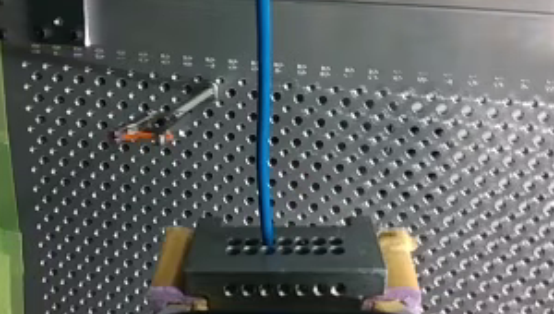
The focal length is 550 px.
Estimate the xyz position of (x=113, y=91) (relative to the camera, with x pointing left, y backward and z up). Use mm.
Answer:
(147, -503, 59)

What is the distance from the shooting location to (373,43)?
1.499ft

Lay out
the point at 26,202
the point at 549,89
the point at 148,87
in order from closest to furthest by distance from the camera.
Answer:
1. the point at 549,89
2. the point at 148,87
3. the point at 26,202

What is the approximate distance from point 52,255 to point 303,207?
26.5 cm

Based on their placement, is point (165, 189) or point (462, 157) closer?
point (462, 157)

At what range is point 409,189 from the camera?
0.489 metres

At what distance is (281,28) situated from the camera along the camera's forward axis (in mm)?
465

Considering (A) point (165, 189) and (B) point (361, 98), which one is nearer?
(B) point (361, 98)

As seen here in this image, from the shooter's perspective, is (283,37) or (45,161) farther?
(45,161)

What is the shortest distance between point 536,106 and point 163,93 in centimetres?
31.4

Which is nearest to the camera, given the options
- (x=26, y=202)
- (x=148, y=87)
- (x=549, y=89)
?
(x=549, y=89)

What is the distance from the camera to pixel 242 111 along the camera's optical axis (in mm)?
490

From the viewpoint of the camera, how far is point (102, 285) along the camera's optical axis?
567 mm

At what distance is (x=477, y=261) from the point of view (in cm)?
49.9

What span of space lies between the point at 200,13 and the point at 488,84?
0.802ft

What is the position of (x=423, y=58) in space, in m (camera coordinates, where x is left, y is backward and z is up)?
(-0.120, -0.455, 0.080)

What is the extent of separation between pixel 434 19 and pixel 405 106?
73 mm

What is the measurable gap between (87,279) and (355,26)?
14.32 inches

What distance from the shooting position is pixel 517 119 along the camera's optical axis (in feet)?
1.502

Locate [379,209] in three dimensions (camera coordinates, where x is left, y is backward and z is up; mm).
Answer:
(-92, -499, -47)

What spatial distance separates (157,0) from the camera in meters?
0.473

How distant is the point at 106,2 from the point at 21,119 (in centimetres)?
14.1

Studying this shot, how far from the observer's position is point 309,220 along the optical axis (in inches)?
20.17
